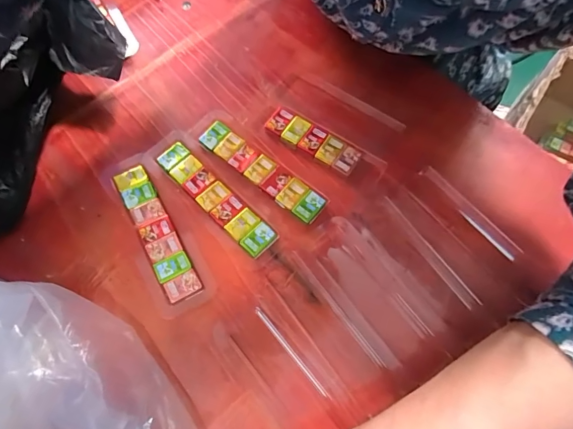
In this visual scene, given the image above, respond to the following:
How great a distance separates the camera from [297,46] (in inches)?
14.93

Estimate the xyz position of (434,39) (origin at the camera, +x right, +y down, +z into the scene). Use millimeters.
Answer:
(105, -127, 293)

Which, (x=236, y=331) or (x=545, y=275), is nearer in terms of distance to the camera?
(x=236, y=331)

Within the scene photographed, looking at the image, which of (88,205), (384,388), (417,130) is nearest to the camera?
(384,388)

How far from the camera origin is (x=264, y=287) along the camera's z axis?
27.9 cm

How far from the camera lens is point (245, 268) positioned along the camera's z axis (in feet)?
0.937

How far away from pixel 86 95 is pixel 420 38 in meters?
0.291

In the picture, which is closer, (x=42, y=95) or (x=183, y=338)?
(x=183, y=338)

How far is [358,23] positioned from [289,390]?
0.859 feet

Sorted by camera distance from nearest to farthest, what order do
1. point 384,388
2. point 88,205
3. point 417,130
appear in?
point 384,388 → point 88,205 → point 417,130

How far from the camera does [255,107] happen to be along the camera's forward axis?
0.344 metres

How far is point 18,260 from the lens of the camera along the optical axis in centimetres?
27.2

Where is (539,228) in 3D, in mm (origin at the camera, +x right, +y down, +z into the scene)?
(194, 12, 314)

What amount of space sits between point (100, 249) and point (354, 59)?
0.295 meters

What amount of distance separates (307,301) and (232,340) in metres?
0.062

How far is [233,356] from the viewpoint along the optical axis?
0.261 m

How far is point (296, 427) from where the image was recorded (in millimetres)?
244

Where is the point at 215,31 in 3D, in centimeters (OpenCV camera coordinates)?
(-7.2, -18.2, 37.9)

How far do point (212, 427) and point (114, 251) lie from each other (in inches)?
5.85

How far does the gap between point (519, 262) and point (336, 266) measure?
13.9 centimetres

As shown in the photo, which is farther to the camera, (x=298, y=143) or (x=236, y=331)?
(x=298, y=143)

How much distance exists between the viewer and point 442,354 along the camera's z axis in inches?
10.73

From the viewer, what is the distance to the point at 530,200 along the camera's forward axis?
0.324 m
